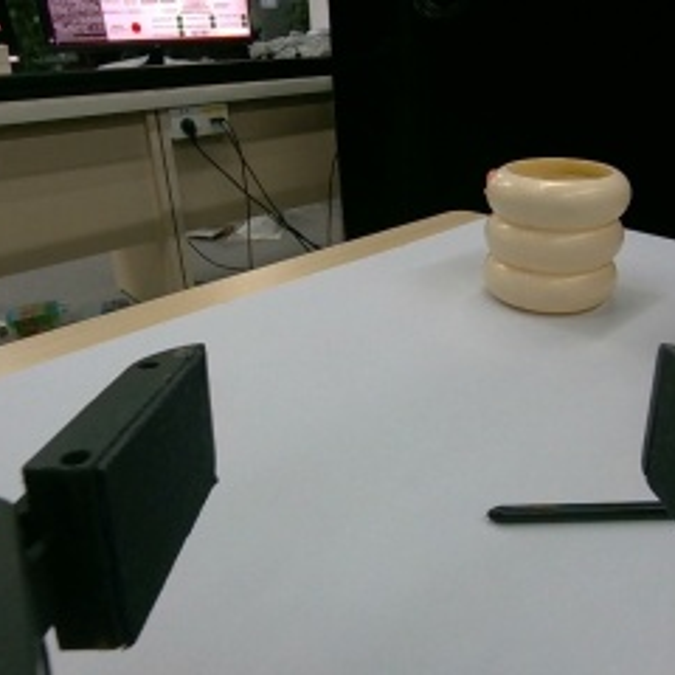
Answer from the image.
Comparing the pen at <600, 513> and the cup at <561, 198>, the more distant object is the cup.
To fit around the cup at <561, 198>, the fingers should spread 96 millimeters.
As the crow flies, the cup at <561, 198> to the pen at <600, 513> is 225 millimeters.
